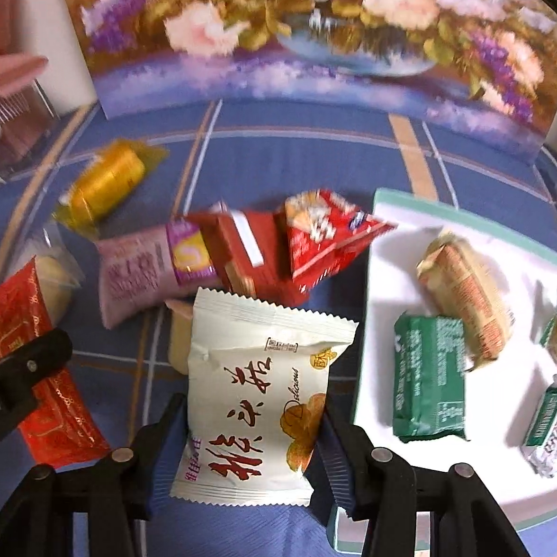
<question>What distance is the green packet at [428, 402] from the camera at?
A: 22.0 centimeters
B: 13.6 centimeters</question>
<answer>B</answer>
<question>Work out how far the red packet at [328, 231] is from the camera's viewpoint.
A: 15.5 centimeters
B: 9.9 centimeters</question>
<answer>A</answer>
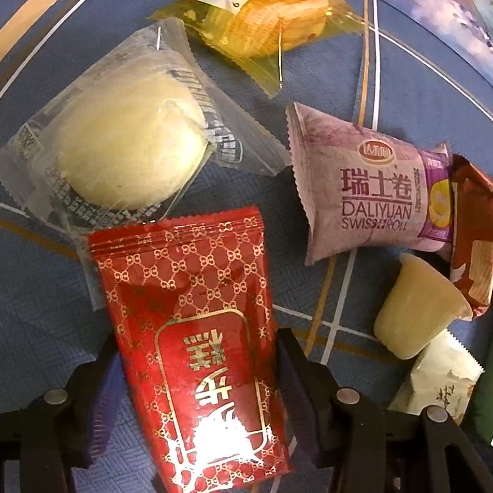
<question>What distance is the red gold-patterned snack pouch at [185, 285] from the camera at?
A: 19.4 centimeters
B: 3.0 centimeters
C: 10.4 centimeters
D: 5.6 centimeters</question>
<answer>C</answer>
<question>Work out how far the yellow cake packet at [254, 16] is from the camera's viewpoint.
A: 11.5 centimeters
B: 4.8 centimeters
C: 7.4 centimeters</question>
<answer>A</answer>
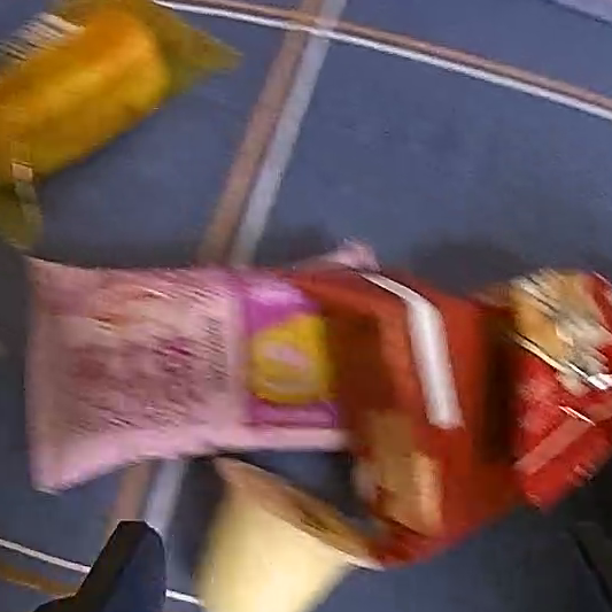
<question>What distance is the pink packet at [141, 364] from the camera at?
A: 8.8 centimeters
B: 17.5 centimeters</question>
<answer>B</answer>
